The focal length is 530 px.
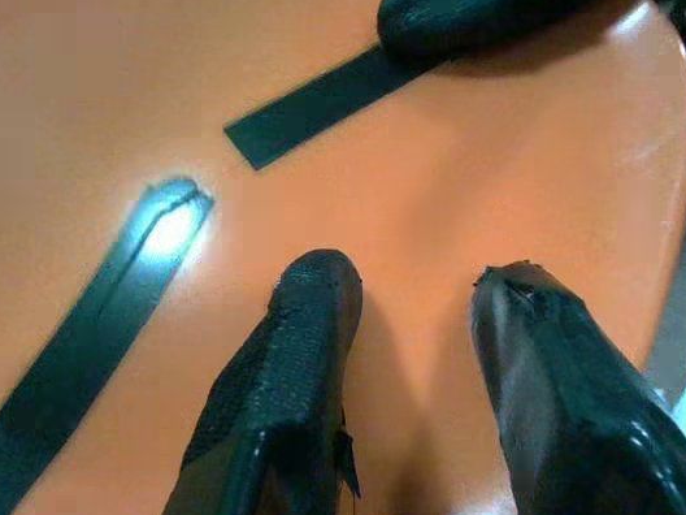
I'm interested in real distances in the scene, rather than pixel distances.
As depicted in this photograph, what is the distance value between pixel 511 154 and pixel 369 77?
4.7 cm

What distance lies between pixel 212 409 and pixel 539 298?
4.7 centimetres

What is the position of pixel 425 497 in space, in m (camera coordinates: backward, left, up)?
(-0.091, -0.014, -0.041)

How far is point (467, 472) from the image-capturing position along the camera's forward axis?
94 mm

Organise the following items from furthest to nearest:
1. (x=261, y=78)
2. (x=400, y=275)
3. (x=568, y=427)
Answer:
(x=261, y=78) → (x=400, y=275) → (x=568, y=427)

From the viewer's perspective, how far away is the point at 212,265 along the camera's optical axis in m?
0.12

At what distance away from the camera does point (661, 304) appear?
0.10 m

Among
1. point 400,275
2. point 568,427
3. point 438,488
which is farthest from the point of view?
point 400,275

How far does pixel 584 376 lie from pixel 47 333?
4.37 inches

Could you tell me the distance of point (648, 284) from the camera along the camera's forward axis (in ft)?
0.34

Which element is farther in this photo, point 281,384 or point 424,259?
point 424,259

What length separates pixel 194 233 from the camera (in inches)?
5.09

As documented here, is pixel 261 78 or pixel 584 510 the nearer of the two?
pixel 584 510

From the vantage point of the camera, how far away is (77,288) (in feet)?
0.41

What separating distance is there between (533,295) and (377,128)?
0.08m

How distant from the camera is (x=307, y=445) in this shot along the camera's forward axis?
2.40 inches

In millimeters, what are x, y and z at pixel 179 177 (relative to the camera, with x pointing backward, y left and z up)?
(-137, 41, 21)

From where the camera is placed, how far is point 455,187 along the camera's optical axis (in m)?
0.13

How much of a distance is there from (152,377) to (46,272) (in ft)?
0.13

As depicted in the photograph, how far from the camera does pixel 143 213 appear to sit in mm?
133

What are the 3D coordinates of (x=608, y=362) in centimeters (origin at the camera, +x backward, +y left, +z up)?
(-6.5, -3.3, -1.3)

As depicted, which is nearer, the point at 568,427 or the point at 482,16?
the point at 568,427

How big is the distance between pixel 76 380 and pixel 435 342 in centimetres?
7.6
